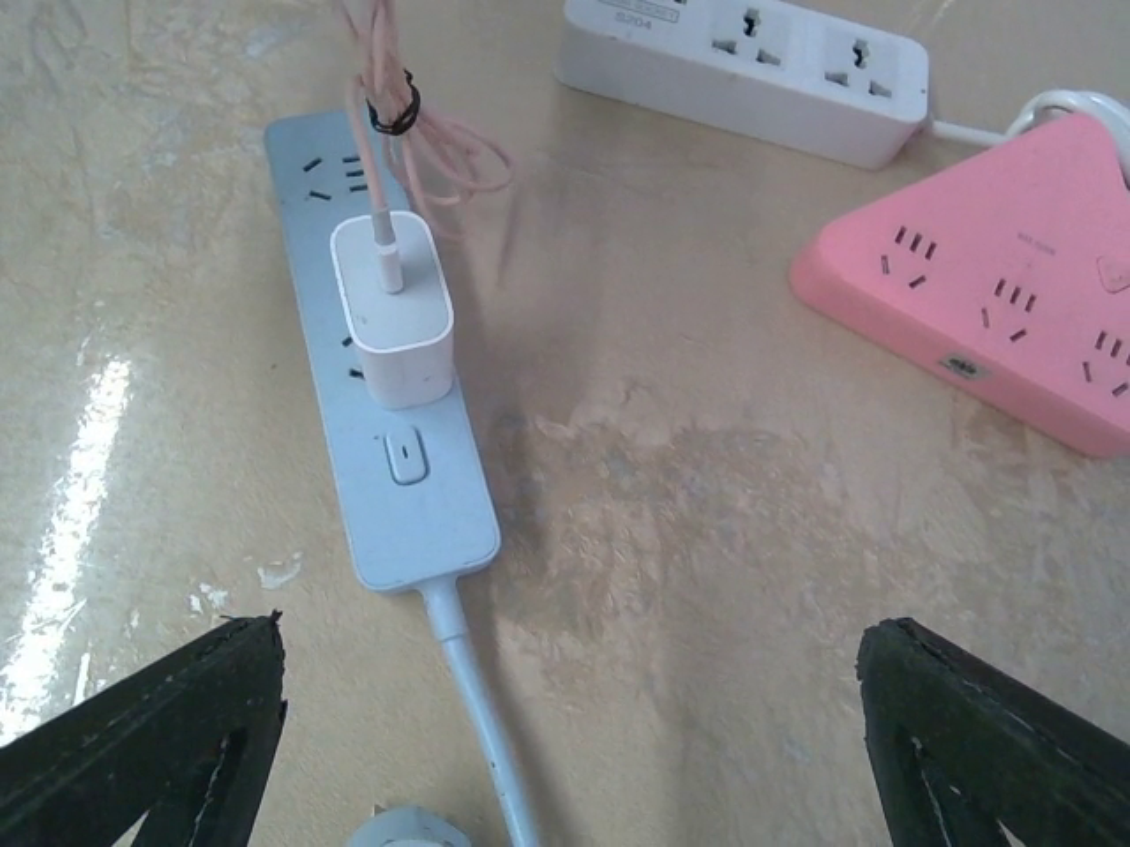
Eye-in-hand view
[request] Compared to the socket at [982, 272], is the white power strip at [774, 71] more to the left or to the right in this photo?
[reply] left
[request] Which is it in the photo: is the plug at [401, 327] to the left or to the right of the white power strip?
[reply] left
[request] The white power strip is the goal; which way does the plug move relative to the camera: farther or closer?
[reply] farther
